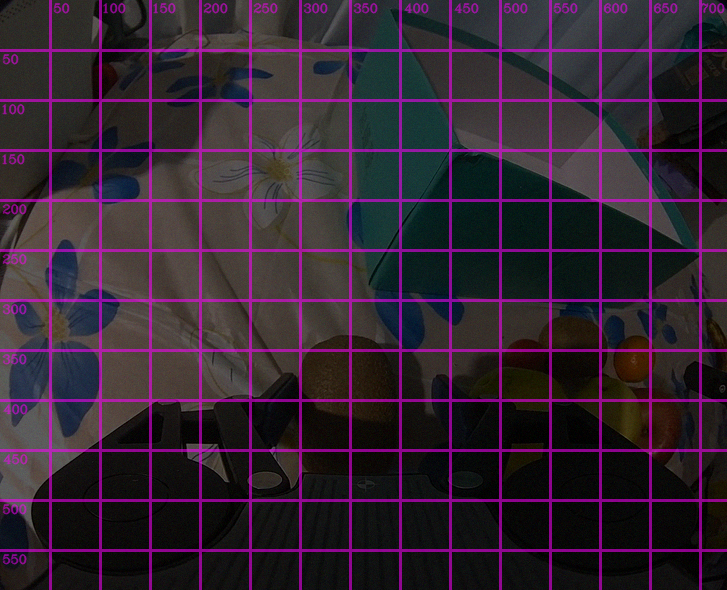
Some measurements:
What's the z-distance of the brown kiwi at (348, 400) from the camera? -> About 132 mm.
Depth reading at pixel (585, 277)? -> About 204 mm.
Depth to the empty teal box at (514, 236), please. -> About 156 mm.
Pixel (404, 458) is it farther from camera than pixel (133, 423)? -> Yes.
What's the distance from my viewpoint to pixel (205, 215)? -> About 191 mm.
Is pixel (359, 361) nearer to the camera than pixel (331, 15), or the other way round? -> Pixel (359, 361).
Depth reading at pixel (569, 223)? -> About 146 mm.
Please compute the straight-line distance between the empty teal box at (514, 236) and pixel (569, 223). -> About 31 mm.
